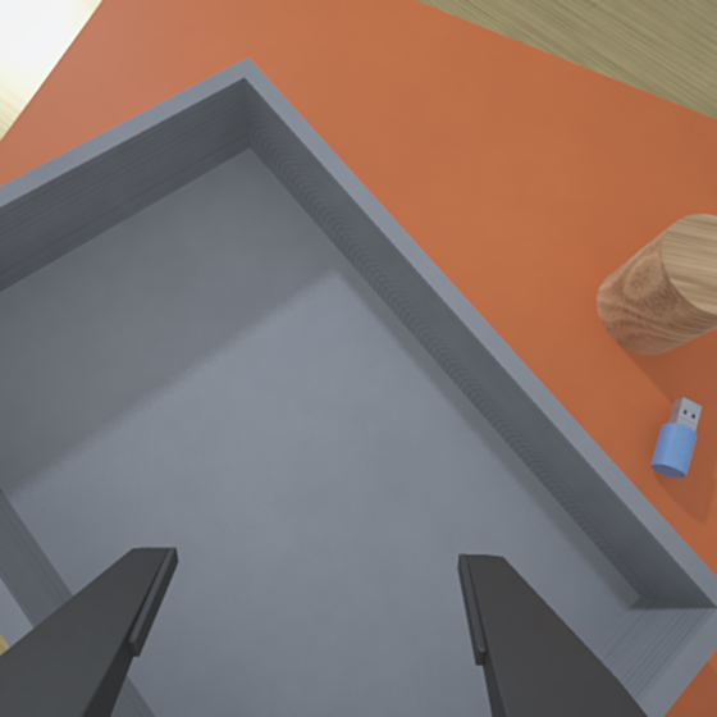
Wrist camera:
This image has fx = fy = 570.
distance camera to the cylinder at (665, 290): 8 in.
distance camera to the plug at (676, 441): 8 in.
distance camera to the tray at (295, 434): 8 in.
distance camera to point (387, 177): 10 in.
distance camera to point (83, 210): 8 in.
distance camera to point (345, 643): 7 in.
